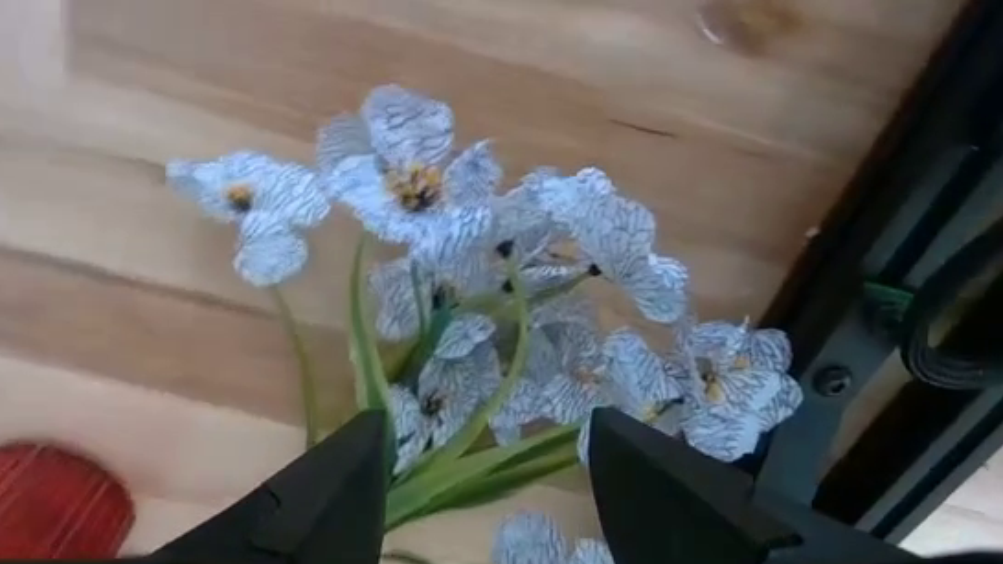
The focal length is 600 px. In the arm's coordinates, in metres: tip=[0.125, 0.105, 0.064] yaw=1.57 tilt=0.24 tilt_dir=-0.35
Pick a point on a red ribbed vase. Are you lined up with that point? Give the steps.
Red ribbed vase: pixel (39, 506)
Going straight down, the gripper lands at: (497, 308)
Gap right in the image ≈ -0.150 m
Gap up in the image ≈ -0.083 m
Image right, in the arm's axes = (cos(yaw), sin(yaw)) = (cos(1.57), sin(1.57)) = (0.001, 1.000)
Image up, in the arm's axes = (-sin(yaw), cos(yaw)) = (-1.000, 0.001)
Move = gap right × image right + gap up × image up = -0.150 × (0.001, 1.000) + (-0.083) × (-1.000, 0.001) = (0.083, -0.150) m
Goal = tip + move = (0.125, 0.105) + (0.083, -0.150) = (0.208, -0.045) m
Distance to move = √(0.083² + (-0.150)²) = 0.171 m
Lined up (within 0.02 m)? 0.171 ≥ 0.02, so no
